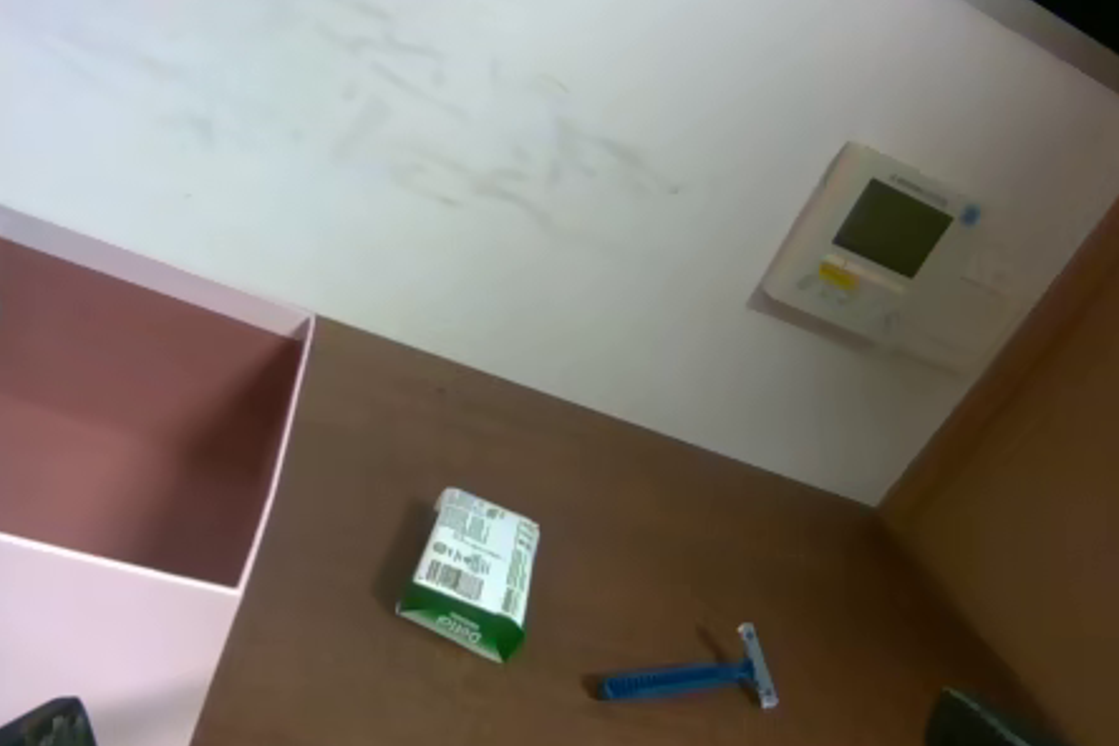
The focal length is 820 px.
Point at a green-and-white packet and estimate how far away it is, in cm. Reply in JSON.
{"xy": [477, 578], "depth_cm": 37.2}
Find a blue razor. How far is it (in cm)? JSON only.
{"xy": [694, 674], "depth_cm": 41.4}
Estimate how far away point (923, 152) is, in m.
0.593
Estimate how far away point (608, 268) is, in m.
0.614
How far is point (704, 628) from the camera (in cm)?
46.8
